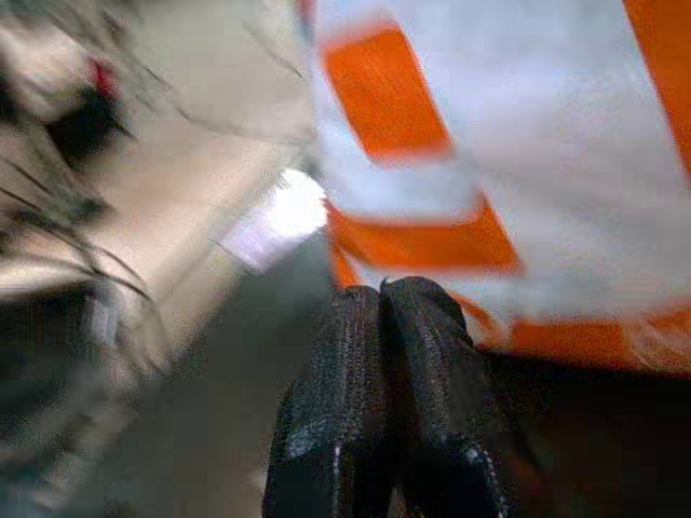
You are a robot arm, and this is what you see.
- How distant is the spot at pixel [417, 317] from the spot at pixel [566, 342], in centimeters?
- 15 centimeters
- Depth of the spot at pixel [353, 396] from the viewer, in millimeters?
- 61 millimeters
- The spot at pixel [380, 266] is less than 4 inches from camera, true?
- No
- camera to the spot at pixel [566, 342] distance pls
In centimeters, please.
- 20 centimeters
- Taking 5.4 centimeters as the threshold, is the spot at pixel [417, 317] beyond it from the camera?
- Yes
